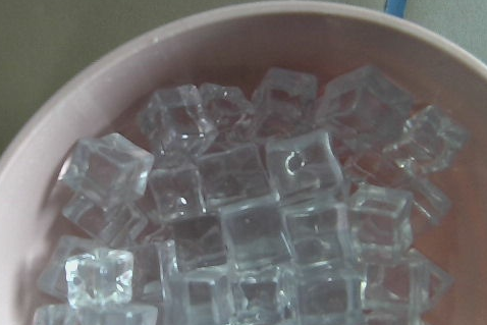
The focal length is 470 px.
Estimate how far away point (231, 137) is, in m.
0.18
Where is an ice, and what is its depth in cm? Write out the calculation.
Location: (105, 168)
Opposite edges: (73, 148), (144, 191)
Size in pixels = √((144 − 73)² + (191 − 148)²) = 83 px
True size ≈ 3.0 cm
Depth = focal length × true size ÷ size in pixels = 470 × 3.0 ÷ 83 = 17.0 cm
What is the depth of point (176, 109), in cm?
17.9
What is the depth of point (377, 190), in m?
0.18
